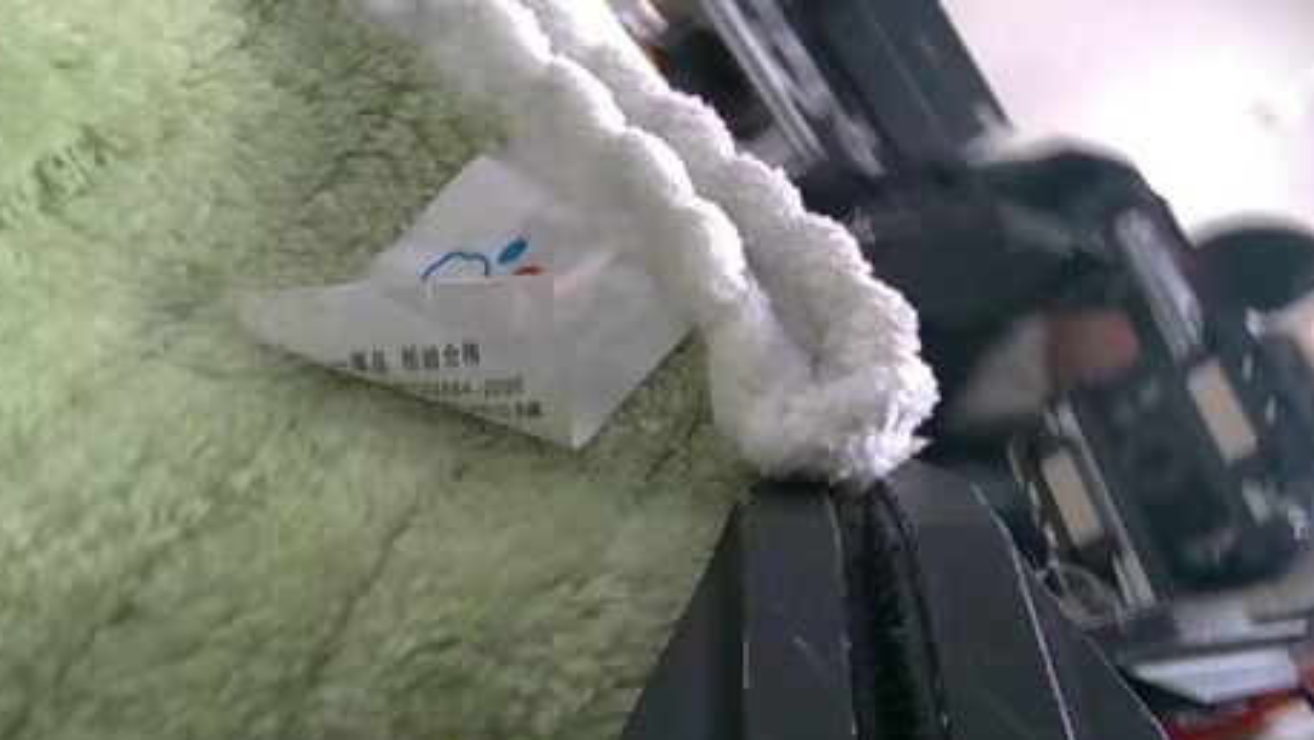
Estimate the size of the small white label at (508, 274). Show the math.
Real span ≈ 2.4 cm
Edge pixels: (402, 391), (570, 207)
Span in pixels = √((570 − 402)² + (391 − 207)²) = 249 px
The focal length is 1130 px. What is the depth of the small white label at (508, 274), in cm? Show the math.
Depth = focal length × real span / span in pixels = 1130 × 2.4 / 249 = 10.9 cm
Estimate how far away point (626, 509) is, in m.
0.099
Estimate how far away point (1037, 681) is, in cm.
6.9
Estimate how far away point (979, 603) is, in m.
0.073
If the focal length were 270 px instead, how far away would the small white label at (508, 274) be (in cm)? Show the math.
Depth = focal length × real span / span in pixels = 270 × 2.4 / 249 = 2.6 cm
